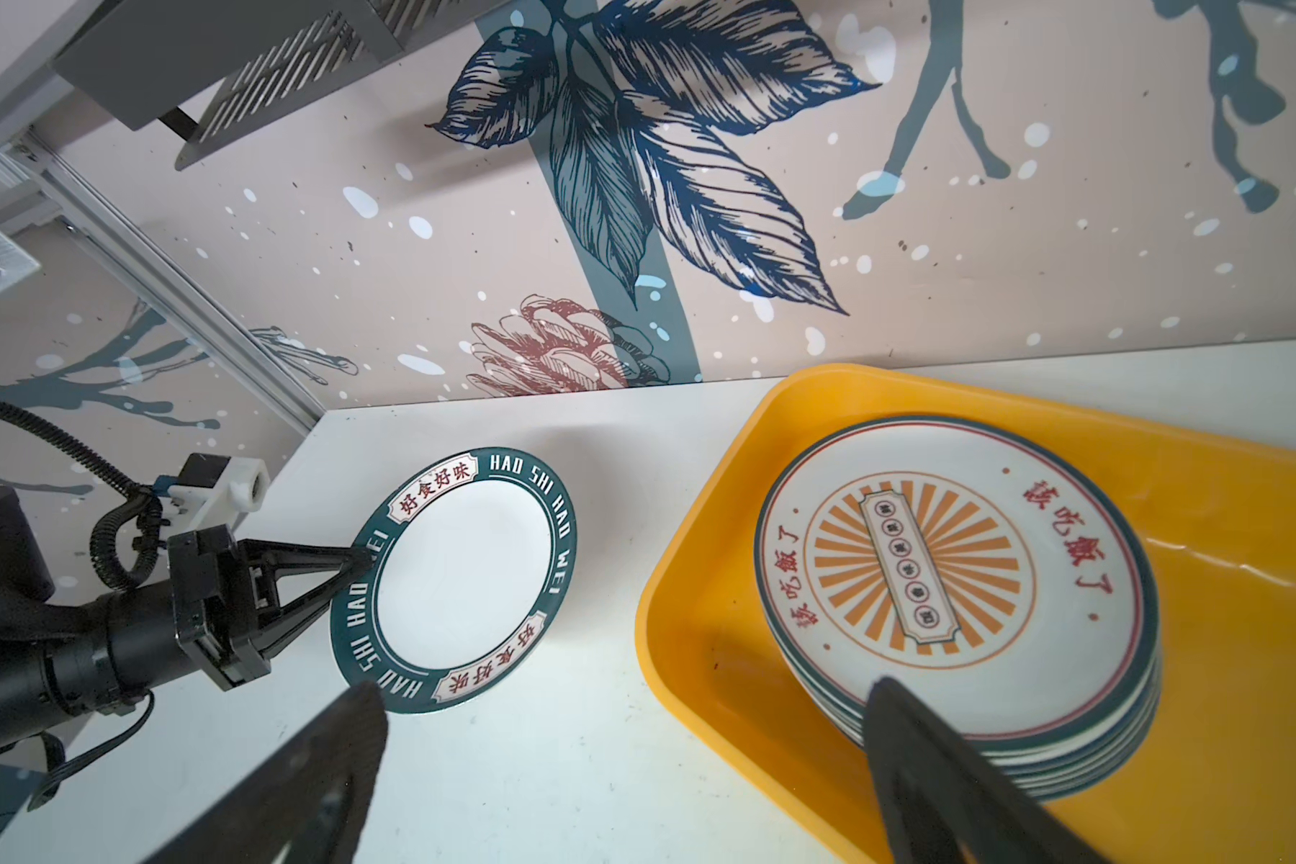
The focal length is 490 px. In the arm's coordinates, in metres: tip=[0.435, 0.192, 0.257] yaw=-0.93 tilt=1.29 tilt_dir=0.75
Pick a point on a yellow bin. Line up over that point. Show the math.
Yellow bin: at (711, 646)
Spot straight below the gripper: (782, 860)
Offset right in the image ≈ -0.022 m
Offset up in the image ≈ 0.105 m
Image right, in the arm's axes = (cos(yaw), sin(yaw)) = (cos(-0.93), sin(-0.93)) = (0.598, -0.802)
Image up, in the arm's axes = (-sin(yaw), cos(yaw)) = (0.802, 0.598)
Move = offset right × image right + offset up × image up = -0.022 × (0.598, -0.802) + 0.105 × (0.802, 0.598) = (0.071, 0.080) m
Target = tip + move = (0.435, 0.192) + (0.071, 0.080) = (0.506, 0.272) m
Distance to move = √(0.071² + 0.080²) = 0.107 m
Lined up already (within 0.02 m)? 0.107 ≥ 0.02, so no
